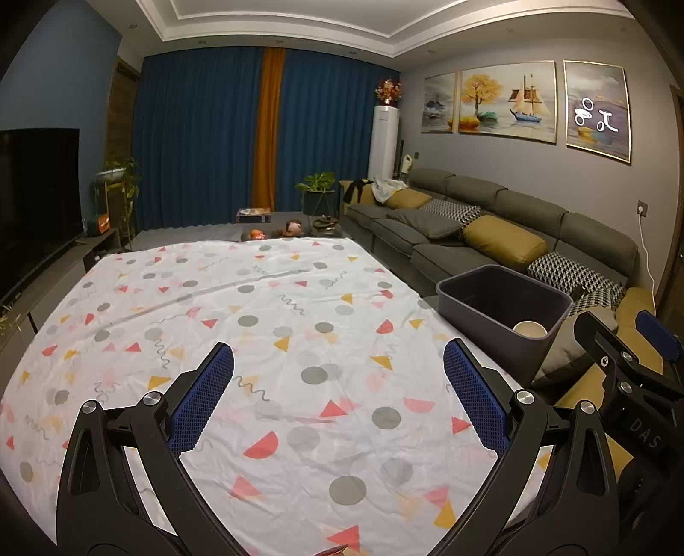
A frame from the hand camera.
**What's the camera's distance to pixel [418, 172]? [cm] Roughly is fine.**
280 cm

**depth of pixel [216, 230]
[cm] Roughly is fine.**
283 cm

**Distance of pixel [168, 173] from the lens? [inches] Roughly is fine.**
100 in

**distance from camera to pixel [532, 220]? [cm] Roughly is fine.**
150 cm

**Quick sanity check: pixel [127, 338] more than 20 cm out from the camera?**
yes

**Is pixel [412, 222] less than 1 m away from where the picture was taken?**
no

